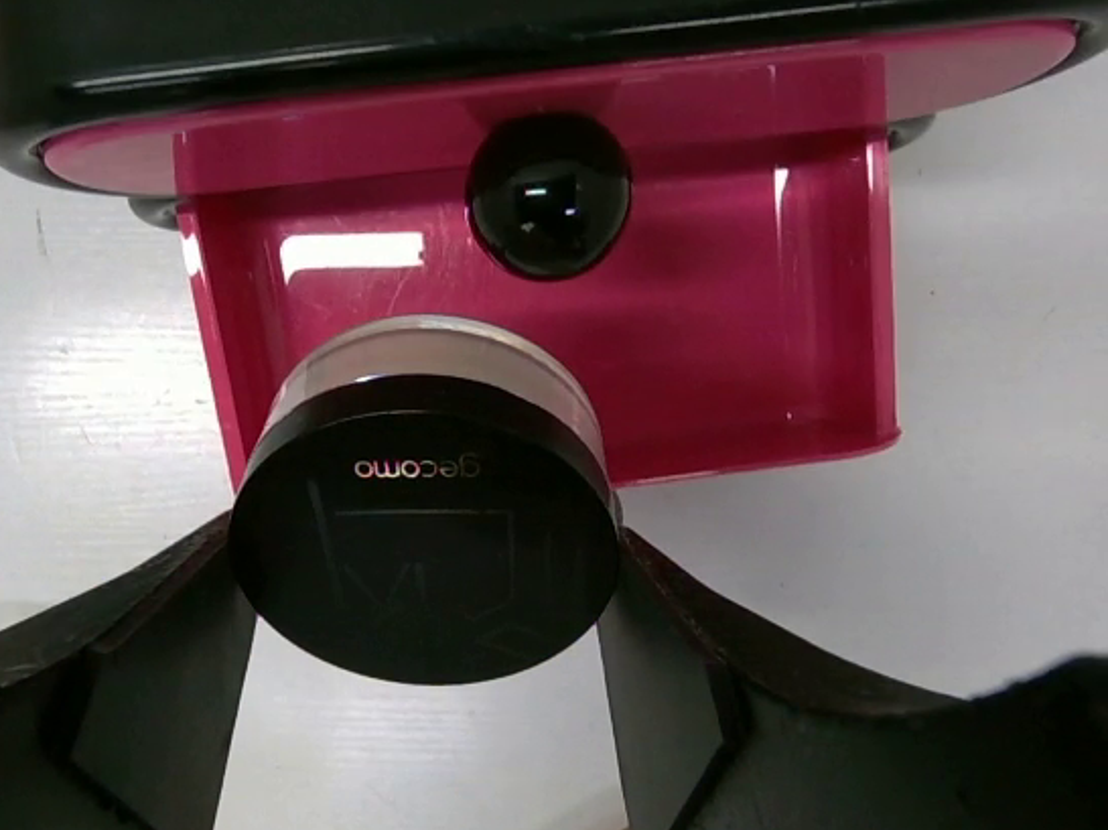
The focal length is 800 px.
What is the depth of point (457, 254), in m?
0.22
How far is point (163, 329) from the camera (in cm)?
30.1
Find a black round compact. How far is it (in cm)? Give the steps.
Position in the image: (425, 532)
Endpoints: (238, 500), (613, 500)
Span in pixels = 613 − 238 = 375 px
True span ≈ 5.6 cm
Distance from the camera = focal length × true span ÷ span in pixels = 800 × 5.6 ÷ 375 = 11.9 cm
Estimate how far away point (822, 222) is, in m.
0.21
